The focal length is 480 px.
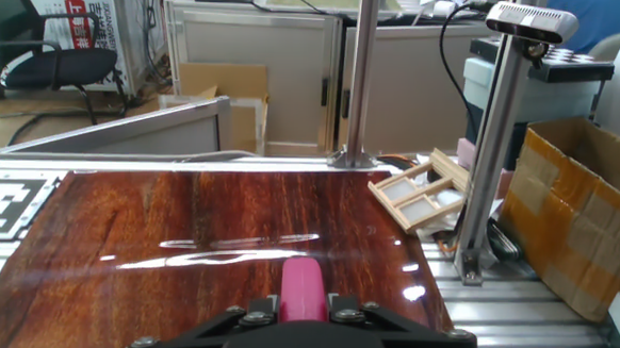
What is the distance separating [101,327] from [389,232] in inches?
17.04

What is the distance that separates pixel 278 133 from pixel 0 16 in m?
1.666

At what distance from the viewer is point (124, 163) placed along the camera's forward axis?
91.8cm

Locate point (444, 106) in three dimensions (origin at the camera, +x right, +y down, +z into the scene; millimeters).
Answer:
(638, -318, 2277)

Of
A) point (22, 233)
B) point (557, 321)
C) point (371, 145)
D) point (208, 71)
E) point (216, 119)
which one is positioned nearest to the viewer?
point (557, 321)

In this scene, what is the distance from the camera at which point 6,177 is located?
862mm

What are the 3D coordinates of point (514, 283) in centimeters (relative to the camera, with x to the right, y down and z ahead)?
(29.1, 15.6, 69.1)

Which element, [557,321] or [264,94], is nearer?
[557,321]

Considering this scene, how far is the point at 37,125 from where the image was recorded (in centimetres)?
296.9

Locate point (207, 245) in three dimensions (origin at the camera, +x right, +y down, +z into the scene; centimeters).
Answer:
(-15.5, 10.8, 72.8)

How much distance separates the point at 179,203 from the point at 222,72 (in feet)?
4.798

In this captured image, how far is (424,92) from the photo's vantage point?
87.18 inches

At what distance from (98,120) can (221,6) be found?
52.27 inches

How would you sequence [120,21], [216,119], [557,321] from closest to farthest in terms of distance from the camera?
[557,321]
[216,119]
[120,21]

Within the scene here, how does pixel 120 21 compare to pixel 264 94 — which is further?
pixel 120 21

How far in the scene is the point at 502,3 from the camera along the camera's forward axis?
0.490 metres

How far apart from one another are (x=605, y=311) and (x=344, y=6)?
178.7cm

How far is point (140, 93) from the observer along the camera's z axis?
3347mm

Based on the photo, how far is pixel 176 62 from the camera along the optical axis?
220.8 cm

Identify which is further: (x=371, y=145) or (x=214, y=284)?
(x=371, y=145)

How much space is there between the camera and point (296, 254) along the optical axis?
720mm

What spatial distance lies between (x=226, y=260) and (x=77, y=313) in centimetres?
20.0

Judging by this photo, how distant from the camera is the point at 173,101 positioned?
1887 mm
